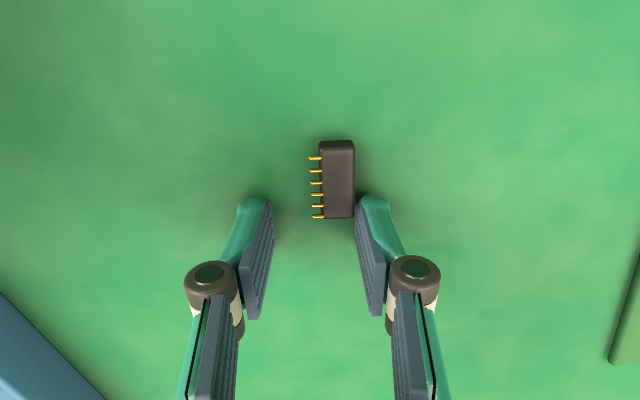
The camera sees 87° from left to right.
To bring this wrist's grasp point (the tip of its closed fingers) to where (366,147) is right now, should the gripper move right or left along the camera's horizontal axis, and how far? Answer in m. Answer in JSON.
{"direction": "right", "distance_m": 0.021}

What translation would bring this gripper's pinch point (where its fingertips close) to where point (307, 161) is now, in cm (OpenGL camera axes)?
(-0.3, 3.2, 0.1)

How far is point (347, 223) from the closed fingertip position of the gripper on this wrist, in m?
0.021

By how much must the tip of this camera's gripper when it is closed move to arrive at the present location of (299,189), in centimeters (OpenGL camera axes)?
(-0.6, 2.1, -0.5)

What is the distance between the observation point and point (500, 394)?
21.6 cm

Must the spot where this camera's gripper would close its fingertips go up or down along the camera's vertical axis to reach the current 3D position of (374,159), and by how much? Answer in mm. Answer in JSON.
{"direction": "up", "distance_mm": 33}

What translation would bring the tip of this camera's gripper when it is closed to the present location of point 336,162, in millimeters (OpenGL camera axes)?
(9, 30, 10)

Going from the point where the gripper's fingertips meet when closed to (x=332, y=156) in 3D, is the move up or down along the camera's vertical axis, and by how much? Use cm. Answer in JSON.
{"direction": "up", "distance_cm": 3.2}

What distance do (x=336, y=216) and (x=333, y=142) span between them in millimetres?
30

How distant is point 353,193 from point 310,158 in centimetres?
2.4

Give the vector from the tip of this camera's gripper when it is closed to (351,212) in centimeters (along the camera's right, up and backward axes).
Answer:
(1.5, 1.1, -0.1)

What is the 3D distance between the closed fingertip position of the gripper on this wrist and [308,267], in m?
0.031

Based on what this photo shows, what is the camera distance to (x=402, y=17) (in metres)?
0.110

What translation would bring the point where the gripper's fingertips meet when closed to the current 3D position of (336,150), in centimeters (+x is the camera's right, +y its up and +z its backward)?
(0.8, 3.4, 1.3)

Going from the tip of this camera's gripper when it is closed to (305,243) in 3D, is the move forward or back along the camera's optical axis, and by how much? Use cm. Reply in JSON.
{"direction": "forward", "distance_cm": 1.9}

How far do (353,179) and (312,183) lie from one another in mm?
16

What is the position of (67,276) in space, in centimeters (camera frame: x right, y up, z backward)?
(-12.2, -3.7, -16.3)

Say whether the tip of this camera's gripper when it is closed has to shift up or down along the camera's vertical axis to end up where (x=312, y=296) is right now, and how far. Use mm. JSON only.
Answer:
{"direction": "down", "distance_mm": 33}

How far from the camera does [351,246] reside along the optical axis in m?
0.156

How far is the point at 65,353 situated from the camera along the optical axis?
191mm
